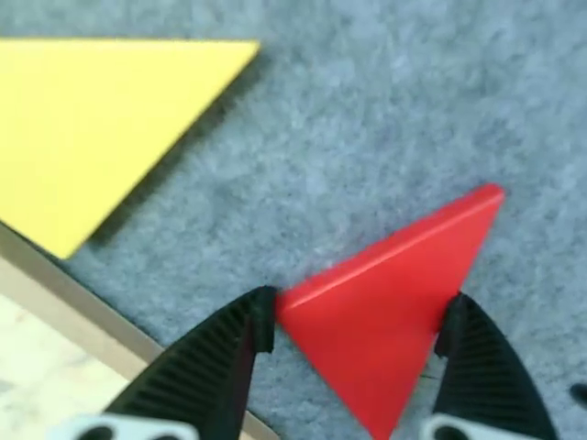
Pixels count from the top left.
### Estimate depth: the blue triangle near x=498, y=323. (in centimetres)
I don't see any blue triangle in this image.

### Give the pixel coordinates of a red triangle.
x=385, y=303

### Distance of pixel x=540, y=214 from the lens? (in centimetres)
Approximately 11.5 cm.

